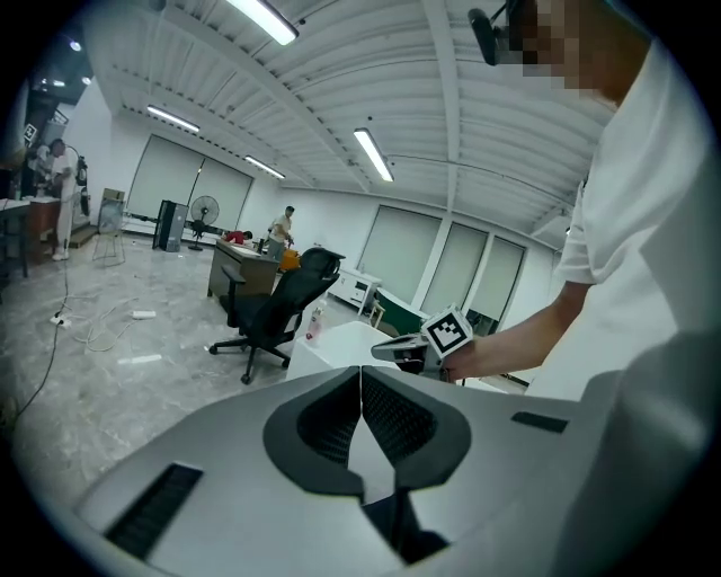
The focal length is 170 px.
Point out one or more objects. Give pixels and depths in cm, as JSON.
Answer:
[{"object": "bottle", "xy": [316, 326], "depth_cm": 80.2}]

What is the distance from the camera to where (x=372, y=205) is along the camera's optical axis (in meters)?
3.89

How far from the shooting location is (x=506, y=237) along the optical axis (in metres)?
2.73

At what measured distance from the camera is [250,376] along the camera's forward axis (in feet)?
3.46

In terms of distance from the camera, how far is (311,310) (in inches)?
107.54

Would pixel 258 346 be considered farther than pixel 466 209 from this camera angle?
No

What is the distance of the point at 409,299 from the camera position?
3.60 m

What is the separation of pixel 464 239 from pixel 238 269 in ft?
12.55

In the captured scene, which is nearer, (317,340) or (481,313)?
(317,340)

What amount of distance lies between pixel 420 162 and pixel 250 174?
4.96 metres

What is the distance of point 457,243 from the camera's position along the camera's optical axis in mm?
3187

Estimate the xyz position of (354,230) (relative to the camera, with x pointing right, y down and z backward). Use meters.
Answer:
(-0.134, -1.432, -4.076)

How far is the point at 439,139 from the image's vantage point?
1641 mm

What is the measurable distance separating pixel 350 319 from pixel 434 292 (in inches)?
71.74

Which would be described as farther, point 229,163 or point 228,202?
point 228,202

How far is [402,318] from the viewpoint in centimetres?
292.8

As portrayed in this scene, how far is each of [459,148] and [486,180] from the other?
2.489 feet

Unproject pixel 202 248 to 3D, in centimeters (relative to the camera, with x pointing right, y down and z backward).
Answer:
(-412.6, -104.7, -346.6)
